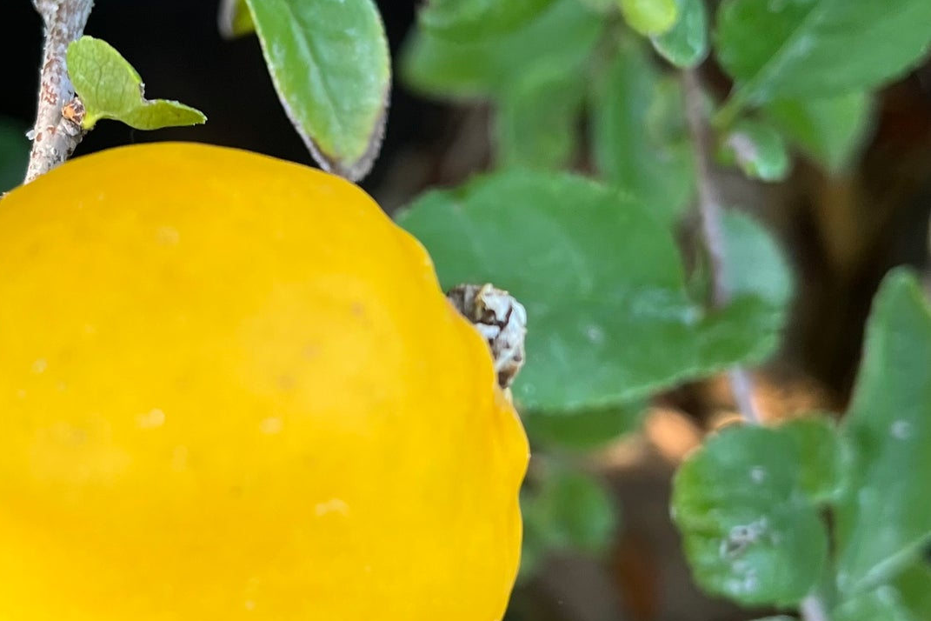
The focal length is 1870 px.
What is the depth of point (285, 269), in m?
0.117
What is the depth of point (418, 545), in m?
0.120
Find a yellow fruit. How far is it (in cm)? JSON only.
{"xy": [206, 461], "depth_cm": 11.4}
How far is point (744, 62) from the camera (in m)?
0.187
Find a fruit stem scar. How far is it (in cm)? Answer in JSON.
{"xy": [495, 324], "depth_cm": 13.9}
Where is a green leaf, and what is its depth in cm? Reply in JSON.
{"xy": [584, 287], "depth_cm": 19.1}
